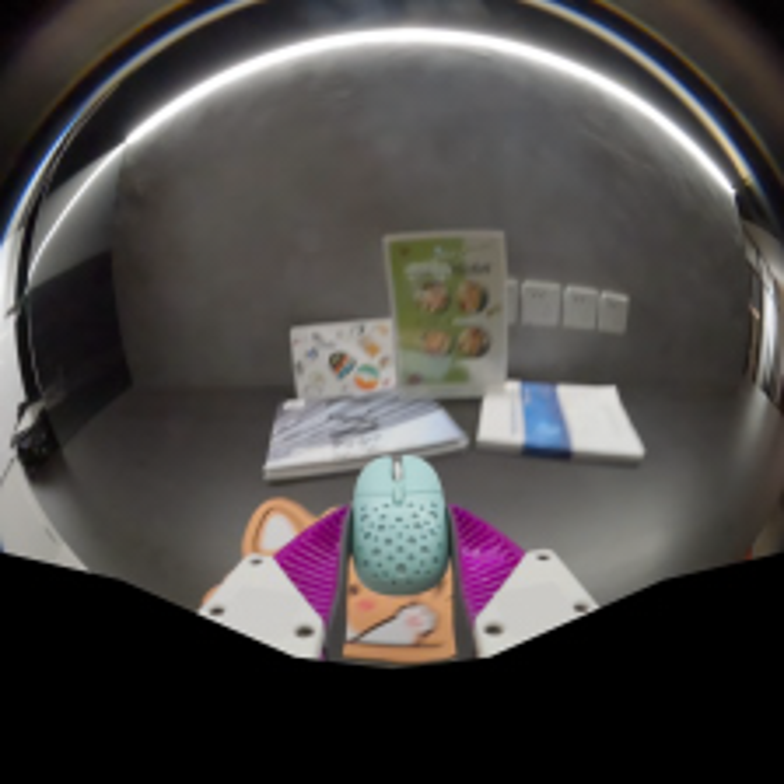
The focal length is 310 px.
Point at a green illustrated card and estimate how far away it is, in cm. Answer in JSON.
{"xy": [446, 309], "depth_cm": 53.2}
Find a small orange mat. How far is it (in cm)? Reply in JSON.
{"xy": [393, 628], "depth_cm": 21.0}
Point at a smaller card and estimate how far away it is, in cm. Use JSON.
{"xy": [341, 351], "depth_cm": 62.1}
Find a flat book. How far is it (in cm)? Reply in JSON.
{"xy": [358, 435], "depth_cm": 48.7}
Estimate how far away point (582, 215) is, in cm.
47.9
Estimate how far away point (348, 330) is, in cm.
61.6
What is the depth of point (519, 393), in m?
0.56
